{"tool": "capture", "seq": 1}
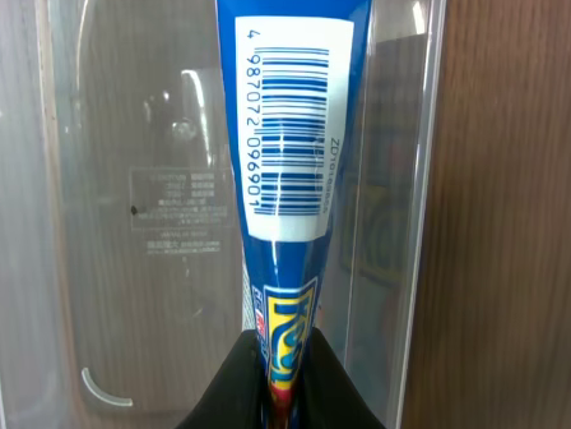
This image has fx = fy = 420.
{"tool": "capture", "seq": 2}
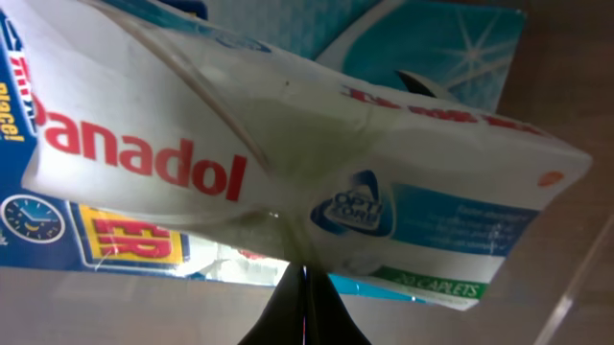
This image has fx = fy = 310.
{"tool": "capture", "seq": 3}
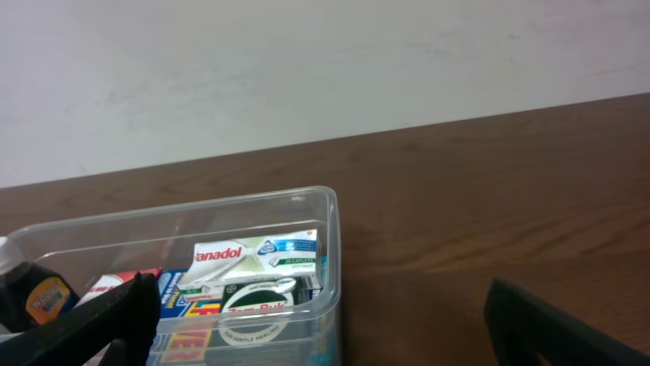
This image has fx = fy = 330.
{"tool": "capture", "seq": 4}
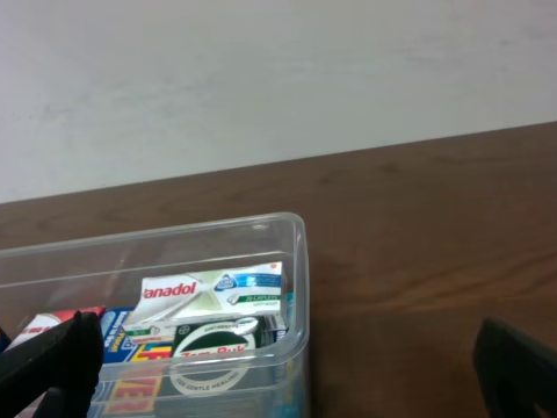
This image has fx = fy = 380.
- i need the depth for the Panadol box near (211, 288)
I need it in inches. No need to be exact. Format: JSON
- {"value_in": 11}
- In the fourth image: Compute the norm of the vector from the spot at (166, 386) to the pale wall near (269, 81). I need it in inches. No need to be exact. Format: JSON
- {"value_in": 17}
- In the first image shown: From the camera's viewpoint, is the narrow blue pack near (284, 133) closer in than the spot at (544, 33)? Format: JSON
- {"value": true}
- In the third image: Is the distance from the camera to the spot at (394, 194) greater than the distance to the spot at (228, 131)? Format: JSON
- {"value": false}
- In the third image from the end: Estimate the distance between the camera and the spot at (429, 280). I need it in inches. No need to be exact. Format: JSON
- {"value_in": 3}
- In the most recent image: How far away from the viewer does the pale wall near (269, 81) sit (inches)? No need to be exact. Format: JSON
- {"value_in": 22}
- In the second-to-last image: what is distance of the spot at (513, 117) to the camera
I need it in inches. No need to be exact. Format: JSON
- {"value_in": 22}
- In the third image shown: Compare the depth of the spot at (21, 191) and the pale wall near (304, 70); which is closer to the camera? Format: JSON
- {"value": "pale wall near (304, 70)"}
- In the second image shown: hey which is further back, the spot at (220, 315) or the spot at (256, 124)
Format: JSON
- {"value": "spot at (220, 315)"}
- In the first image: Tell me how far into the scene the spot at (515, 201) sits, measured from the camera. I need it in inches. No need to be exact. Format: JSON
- {"value_in": 10}
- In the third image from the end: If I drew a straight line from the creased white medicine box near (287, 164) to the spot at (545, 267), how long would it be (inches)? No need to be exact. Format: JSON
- {"value_in": 6}
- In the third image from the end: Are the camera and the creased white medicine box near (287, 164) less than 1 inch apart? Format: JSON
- {"value": false}
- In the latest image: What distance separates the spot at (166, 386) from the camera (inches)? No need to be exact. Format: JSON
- {"value_in": 9}
